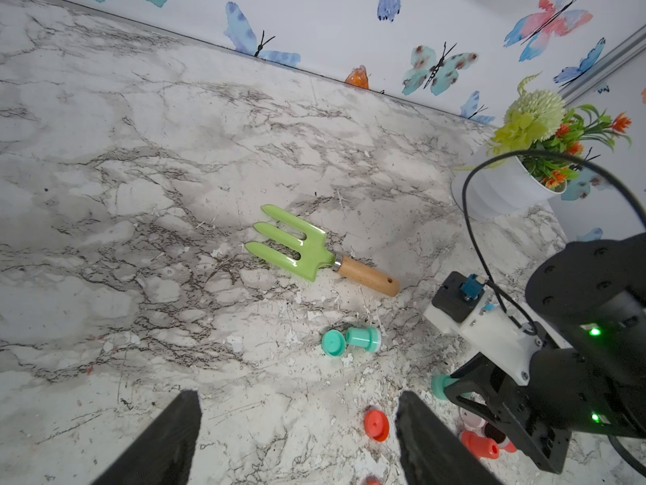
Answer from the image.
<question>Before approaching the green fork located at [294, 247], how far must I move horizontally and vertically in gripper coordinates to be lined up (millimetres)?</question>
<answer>It's 1 millimetre left and 59 millimetres down in the gripper's frame.</answer>
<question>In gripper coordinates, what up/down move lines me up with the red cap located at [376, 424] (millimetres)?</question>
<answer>The TCP, moving up or down in the gripper's frame to center on the red cap located at [376, 424], needs to go 197 millimetres down.</answer>
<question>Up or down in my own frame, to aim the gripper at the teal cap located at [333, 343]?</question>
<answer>In the gripper's frame, the vertical direction toward the teal cap located at [333, 343] is down.</answer>
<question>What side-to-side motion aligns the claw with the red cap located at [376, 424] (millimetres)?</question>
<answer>Best guess: 86 millimetres right.</answer>
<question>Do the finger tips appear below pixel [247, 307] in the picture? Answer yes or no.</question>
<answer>Yes.</answer>
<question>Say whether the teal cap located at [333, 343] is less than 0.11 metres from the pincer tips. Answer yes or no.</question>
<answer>No.</answer>
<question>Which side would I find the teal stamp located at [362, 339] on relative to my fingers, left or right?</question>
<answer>That's right.</answer>
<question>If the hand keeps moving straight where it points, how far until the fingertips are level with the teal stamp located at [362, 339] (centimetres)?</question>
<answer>Approximately 16.1 centimetres.</answer>
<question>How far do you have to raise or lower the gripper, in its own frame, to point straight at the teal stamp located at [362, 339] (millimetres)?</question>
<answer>The up/down move of the end effector in its own frame that lines it up with the teal stamp located at [362, 339] is 131 millimetres down.</answer>
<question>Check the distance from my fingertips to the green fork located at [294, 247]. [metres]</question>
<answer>It measures 0.234 metres.</answer>
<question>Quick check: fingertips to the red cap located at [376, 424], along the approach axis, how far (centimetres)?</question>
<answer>Approx. 11.4 centimetres.</answer>
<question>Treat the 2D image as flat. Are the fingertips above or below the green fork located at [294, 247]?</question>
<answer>In the 2D image, the fingertips are below the green fork located at [294, 247].</answer>
